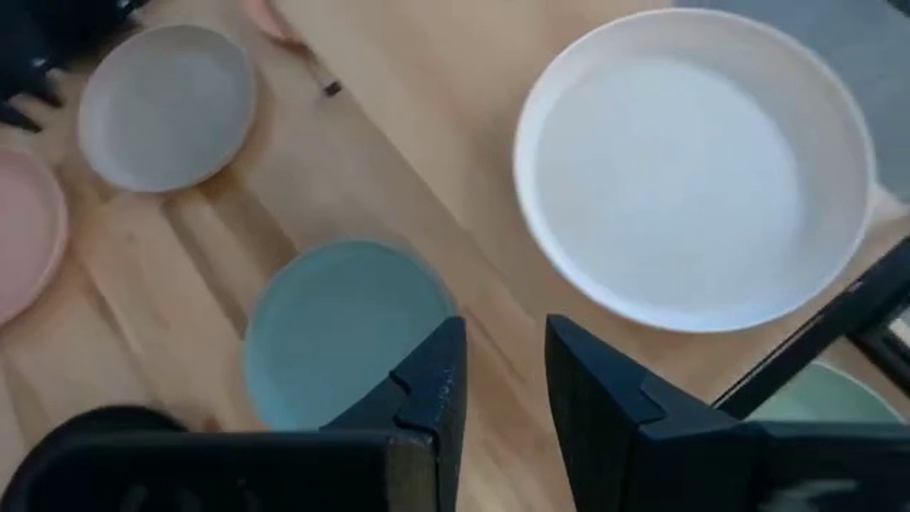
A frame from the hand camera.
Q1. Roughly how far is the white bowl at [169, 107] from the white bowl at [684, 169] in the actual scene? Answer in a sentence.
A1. I'd say 500 millimeters.

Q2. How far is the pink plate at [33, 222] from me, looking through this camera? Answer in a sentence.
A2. It's roughly 464 millimeters from the lens.

